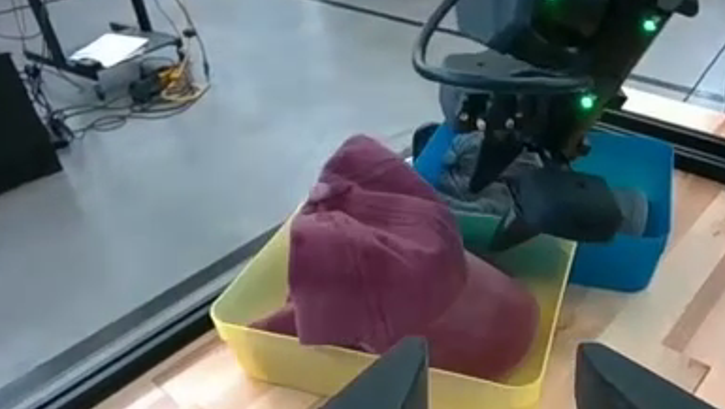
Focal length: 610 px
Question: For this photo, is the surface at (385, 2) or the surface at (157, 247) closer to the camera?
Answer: The surface at (157, 247), I think.

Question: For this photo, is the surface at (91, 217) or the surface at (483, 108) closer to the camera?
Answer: The surface at (483, 108), I think.

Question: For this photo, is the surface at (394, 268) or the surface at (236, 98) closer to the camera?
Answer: The surface at (394, 268), I think.

